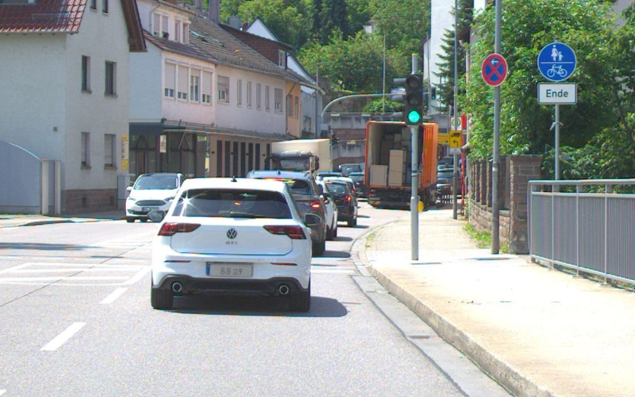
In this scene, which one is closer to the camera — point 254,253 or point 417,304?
point 254,253

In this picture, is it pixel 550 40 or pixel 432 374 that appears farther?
pixel 550 40

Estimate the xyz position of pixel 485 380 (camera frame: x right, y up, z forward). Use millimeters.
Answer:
(1232, -1324, 14384)

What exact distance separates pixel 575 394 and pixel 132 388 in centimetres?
319

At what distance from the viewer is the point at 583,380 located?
507 inches

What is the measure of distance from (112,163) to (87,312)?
56.7 meters

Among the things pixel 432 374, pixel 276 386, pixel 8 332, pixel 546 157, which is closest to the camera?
pixel 276 386

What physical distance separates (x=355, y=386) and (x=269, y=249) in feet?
22.5

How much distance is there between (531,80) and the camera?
36.2 meters

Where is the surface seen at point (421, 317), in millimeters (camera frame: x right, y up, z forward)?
(1112, -1264, 20884)

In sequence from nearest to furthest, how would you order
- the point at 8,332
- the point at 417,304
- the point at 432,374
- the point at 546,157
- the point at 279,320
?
the point at 432,374
the point at 8,332
the point at 279,320
the point at 417,304
the point at 546,157

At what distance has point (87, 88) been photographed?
7348cm

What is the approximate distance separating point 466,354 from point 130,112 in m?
63.5

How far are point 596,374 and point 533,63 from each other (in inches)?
935

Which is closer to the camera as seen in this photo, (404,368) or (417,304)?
(404,368)

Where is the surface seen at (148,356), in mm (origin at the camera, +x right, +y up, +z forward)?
(-1350, -1260, 15715)

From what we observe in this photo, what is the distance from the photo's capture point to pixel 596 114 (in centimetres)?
3642

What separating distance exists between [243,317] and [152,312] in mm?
1070

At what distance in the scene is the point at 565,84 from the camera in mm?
30107

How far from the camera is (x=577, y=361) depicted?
1420 cm

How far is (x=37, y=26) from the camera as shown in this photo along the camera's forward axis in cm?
7287

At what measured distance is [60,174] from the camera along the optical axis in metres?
71.0

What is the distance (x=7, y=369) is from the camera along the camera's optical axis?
14.6 m
